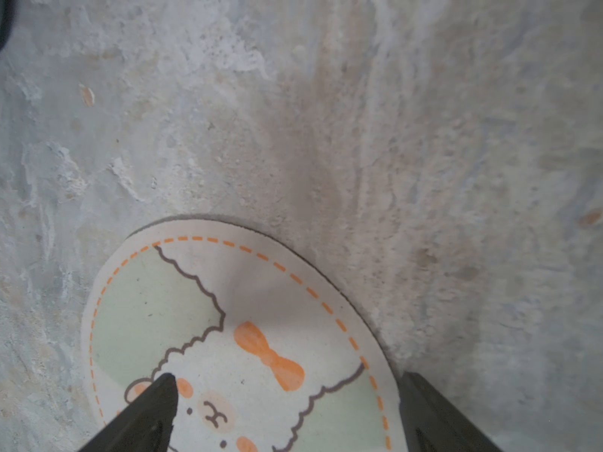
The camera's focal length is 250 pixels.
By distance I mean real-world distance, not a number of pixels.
The straight-line distance between point 537,194 and point 204,434 is one hundred seventy-three millimetres.
Going straight from point 455,270 to point 462,50 covers sixty-four millimetres.
The direct distance between point 196,136 and point 224,303 works out to seventy millimetres.
The distance between the lens and point 204,434 is one hundred twenty-eight millimetres.
In camera coordinates, point 196,136 has a depth of one hundred eight millimetres.
